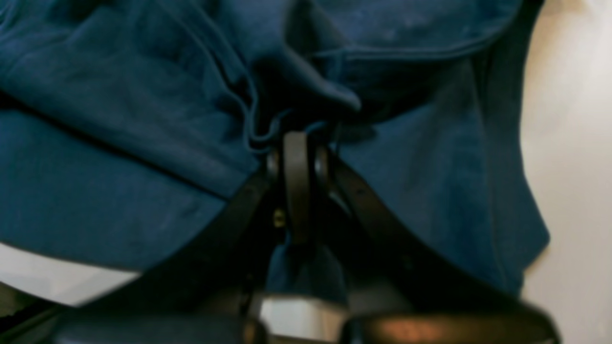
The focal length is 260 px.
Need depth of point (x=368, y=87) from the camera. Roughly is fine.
approximately 113 mm
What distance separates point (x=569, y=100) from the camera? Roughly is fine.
approximately 120 mm
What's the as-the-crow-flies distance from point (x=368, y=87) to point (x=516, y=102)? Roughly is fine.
approximately 70 mm
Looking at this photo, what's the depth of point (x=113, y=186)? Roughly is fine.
approximately 121 mm
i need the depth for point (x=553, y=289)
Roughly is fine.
approximately 121 mm
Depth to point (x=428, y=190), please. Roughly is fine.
approximately 116 mm
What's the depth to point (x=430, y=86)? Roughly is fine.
approximately 117 mm
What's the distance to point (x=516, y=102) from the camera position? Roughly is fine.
approximately 119 mm
